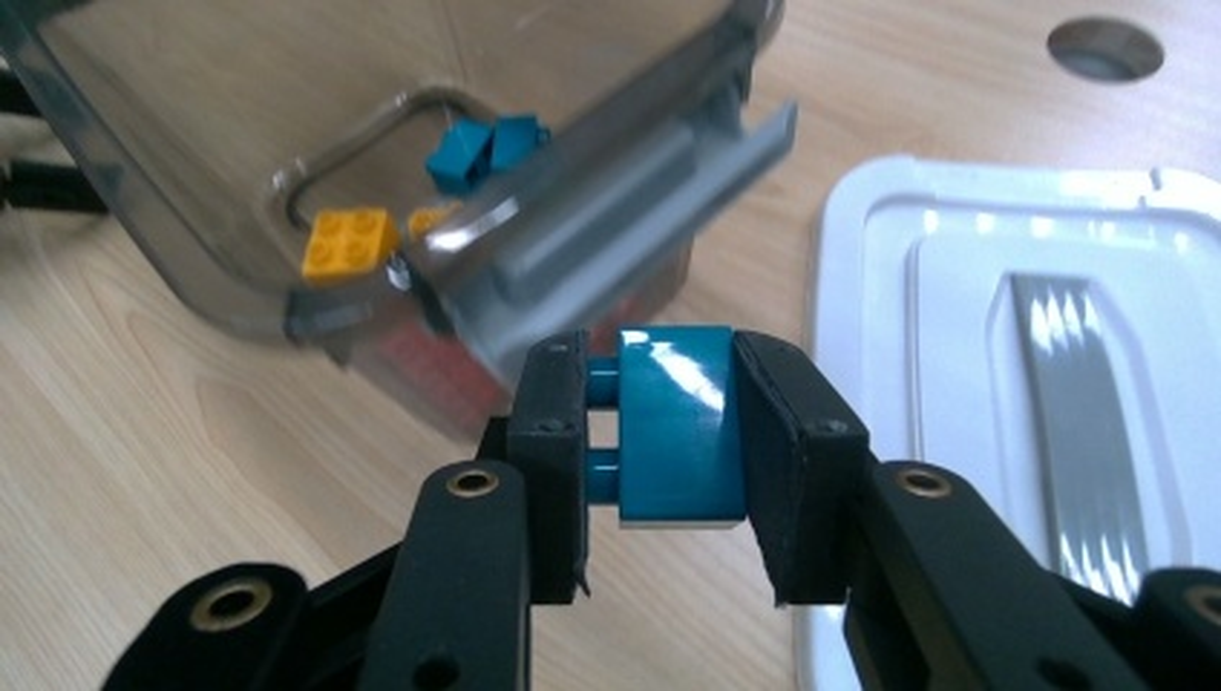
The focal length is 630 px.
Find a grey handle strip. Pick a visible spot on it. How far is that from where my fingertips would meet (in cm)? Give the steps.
Where the fingertips would meet: at (658, 381), depth ≈ 11.2 cm
Grey handle strip: at (1092, 496), depth ≈ 19.6 cm
Forward = object depth - fingertip depth = 19.6 - 11.2 = 8.4 cm
Right of the fingertips ≈ 14.4 cm
Down from the fingertips ≈ 4.1 cm
Total distance = √(forward² + right² + down²) = √(8.4² + 14.4² + 4.1²) = 17.2 cm
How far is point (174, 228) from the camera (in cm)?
12.9
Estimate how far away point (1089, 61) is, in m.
0.307
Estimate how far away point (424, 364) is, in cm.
17.0
